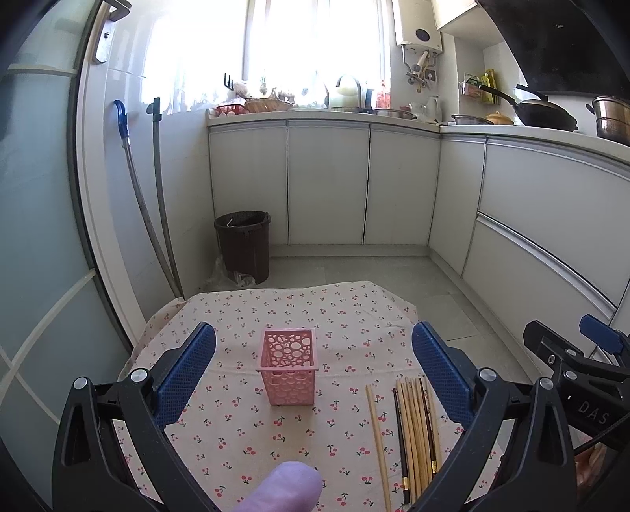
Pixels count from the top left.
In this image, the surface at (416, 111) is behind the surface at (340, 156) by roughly 18.3 cm.
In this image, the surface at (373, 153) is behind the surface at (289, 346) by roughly 75.4 cm.
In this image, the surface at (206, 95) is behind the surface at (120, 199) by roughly 44.1 cm.
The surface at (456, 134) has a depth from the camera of 91.7 cm.
